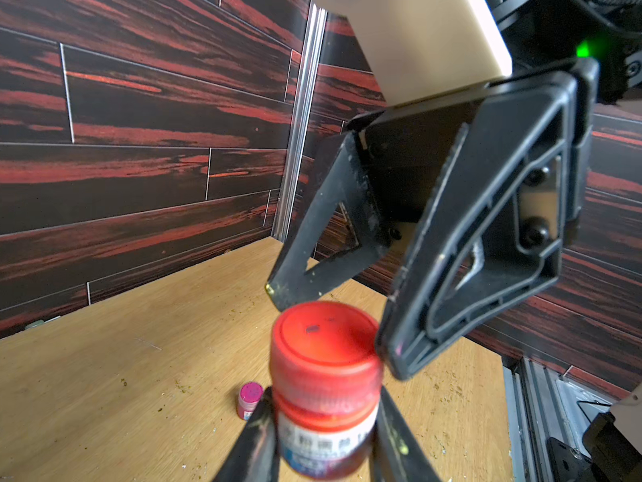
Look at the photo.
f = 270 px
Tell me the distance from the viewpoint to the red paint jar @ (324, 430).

6.7 cm

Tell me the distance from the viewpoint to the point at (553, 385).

56.4 cm

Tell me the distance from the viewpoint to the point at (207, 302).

54.0 cm

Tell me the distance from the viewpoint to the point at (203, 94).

50.3 cm

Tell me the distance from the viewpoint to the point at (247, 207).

73.6 cm

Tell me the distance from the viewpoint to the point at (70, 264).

42.2 cm

